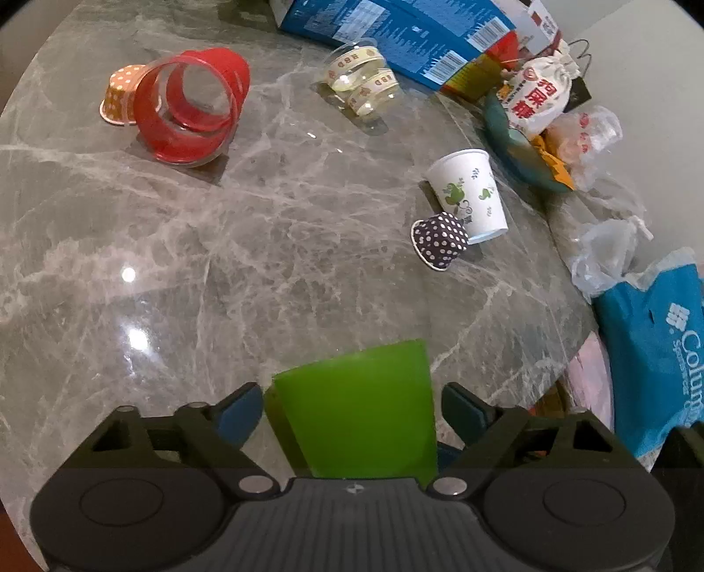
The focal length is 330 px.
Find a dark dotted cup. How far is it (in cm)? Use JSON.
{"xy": [438, 239], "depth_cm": 24.8}
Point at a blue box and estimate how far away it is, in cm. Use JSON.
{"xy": [426, 40], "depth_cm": 34.3}
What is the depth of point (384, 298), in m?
0.225
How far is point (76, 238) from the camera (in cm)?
12.4
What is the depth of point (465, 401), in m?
0.117
